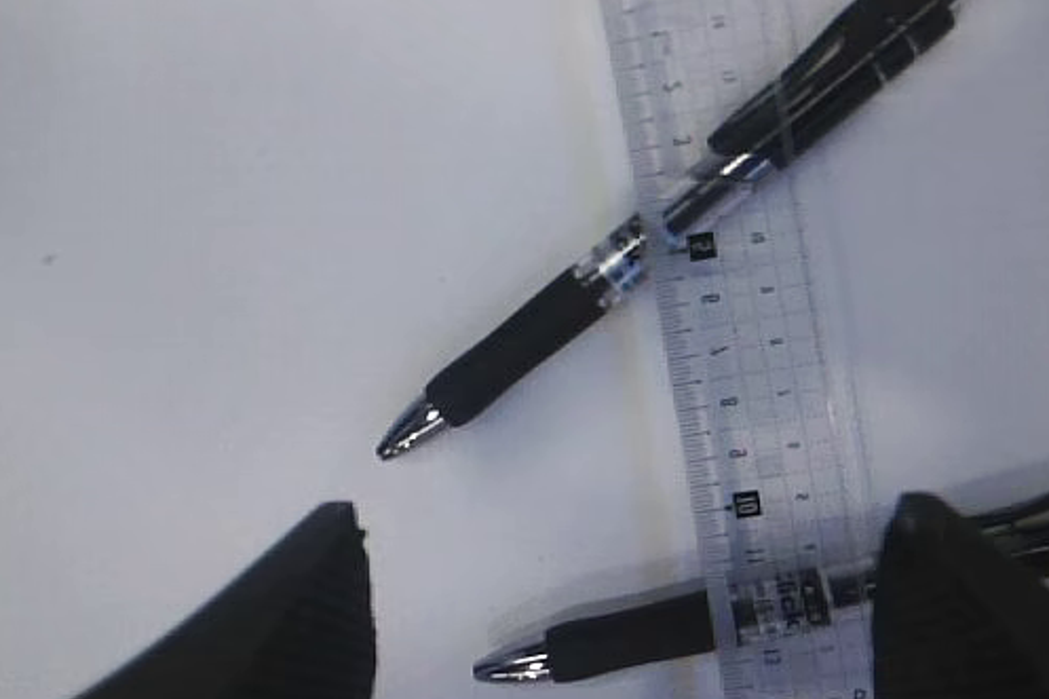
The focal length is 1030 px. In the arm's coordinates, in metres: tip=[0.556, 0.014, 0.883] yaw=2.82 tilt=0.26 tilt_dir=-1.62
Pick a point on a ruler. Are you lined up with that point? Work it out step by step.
Ruler: pixel (695, 13)
Spot straight below the gripper: (639, 360)
Offset right in the image ≈ 0.010 m
Offset up in the image ≈ 0.069 m
Image right, in the arm's axes = (cos(yaw), sin(yaw)) = (cos(2.82), sin(2.82)) = (-0.949, 0.316)
Image up, in the arm's axes = (-sin(yaw), cos(yaw)) = (-0.316, -0.949)
Move = offset right * image right + offset up * image up = 0.010 * (-0.949, 0.316) + 0.069 * (-0.316, -0.949) = (-0.031, -0.062) m
Goal = tip + move = (0.556, 0.014) + (-0.031, -0.062) = (0.525, -0.048) m
Length of the move = sqrt((-0.031)^2 + (-0.062)^2) = 0.069 m
Lined up (within 0.02 m)? 0.069 >= 0.02, so no
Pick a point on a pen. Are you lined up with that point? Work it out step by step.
Pen: pixel (891, 22)
Spot straight below the gripper: (639, 360)
Offset right in the image ≈ 0.046 m
Offset up in the image ≈ 0.066 m
Image right, in the arm's axes = (cos(yaw), sin(yaw)) = (cos(2.82), sin(2.82)) = (-0.949, 0.316)
Image up, in the arm's axes = (-sin(yaw), cos(yaw)) = (-0.316, -0.949)
Move = offset right * image right + offset up * image up = 0.046 * (-0.949, 0.316) + 0.066 * (-0.316, -0.949) = (-0.065, -0.048) m
Goal = tip + move = (0.556, 0.014) + (-0.065, -0.048) = (0.491, -0.034) m
Length of the move = sqrt((-0.065)^2 + (-0.048)^2) = 0.081 m
Lined up (within 0.02 m)? 0.081 >= 0.02, so no
